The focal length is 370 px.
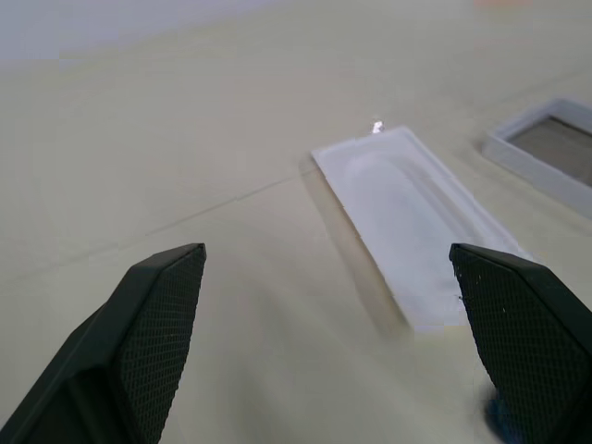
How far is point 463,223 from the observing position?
23.0 centimetres

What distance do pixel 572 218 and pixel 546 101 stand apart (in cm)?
13.9

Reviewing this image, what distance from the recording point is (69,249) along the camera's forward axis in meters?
0.235

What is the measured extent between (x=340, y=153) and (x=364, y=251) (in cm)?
9.4

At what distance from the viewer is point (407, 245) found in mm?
221

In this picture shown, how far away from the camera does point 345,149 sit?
0.928 ft

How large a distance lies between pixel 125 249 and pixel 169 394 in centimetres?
17.9

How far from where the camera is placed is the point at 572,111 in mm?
296

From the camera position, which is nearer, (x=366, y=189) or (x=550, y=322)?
(x=550, y=322)

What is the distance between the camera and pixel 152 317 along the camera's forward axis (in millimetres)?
67

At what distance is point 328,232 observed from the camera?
0.231 m

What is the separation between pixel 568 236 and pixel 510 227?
34mm

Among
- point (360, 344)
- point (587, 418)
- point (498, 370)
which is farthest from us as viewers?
point (360, 344)

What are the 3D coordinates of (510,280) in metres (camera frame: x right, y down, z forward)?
(0.045, 0.012, 0.076)

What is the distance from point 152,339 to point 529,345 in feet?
0.233

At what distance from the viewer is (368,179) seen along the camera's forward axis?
0.259 meters

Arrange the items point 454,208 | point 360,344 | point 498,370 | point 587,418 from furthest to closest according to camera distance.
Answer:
point 454,208 → point 360,344 → point 498,370 → point 587,418

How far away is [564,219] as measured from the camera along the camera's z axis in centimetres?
22.7

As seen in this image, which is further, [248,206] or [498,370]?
[248,206]

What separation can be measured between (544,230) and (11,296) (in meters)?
0.326

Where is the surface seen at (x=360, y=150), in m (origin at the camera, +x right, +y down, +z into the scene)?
(0.050, -0.058, 0.281)

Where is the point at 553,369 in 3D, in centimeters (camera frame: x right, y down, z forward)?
(4.5, 2.5, 6.3)

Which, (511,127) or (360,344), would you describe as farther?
(511,127)
